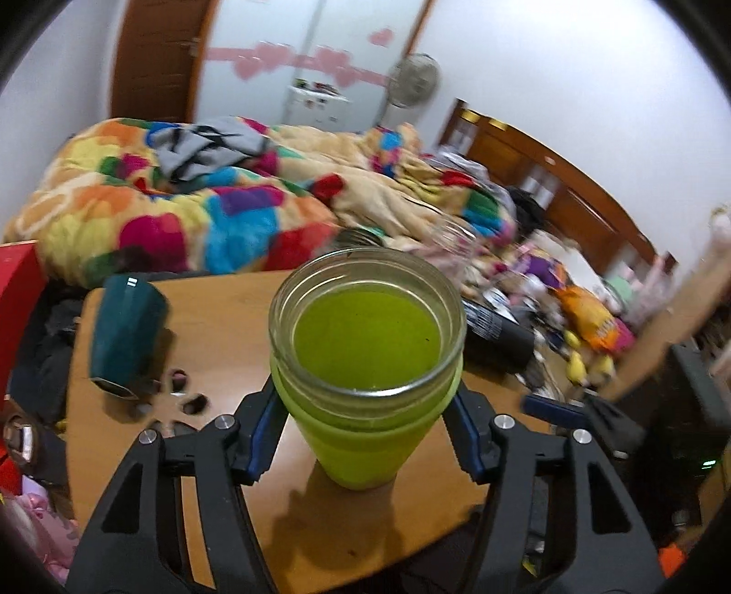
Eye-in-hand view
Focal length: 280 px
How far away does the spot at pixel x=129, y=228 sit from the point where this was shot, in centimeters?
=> 33.8 cm
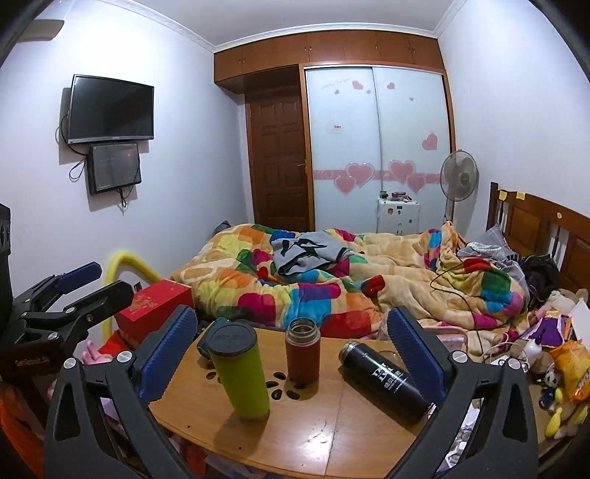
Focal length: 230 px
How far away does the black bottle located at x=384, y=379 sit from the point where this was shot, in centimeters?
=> 30.6 cm
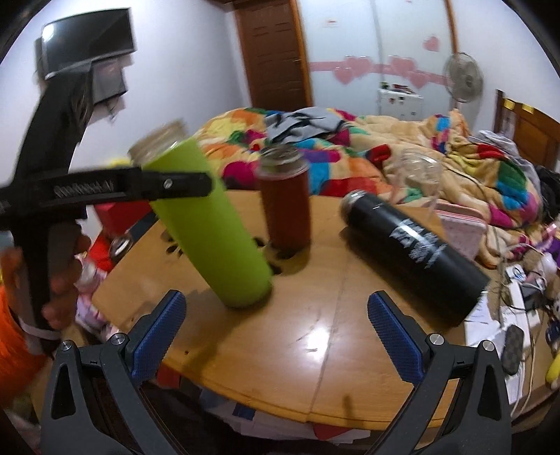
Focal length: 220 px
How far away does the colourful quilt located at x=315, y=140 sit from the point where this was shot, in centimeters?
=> 70.9 cm
